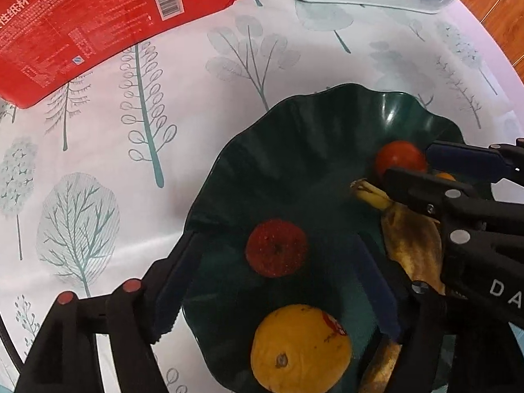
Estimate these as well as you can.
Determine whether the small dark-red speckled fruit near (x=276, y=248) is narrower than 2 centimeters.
no
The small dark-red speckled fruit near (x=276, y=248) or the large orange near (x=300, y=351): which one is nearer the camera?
the large orange
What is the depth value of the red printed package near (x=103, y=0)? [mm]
about 126 millimeters
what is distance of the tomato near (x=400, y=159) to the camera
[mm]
about 146 millimeters
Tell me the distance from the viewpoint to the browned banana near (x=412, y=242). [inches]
about 4.8 inches
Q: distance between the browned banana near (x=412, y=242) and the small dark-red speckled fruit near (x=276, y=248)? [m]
about 0.077 meters
